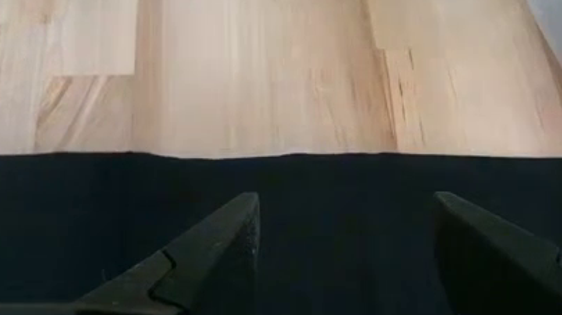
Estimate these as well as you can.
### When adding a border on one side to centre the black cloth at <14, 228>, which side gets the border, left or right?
left

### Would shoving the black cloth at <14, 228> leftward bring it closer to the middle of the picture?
no

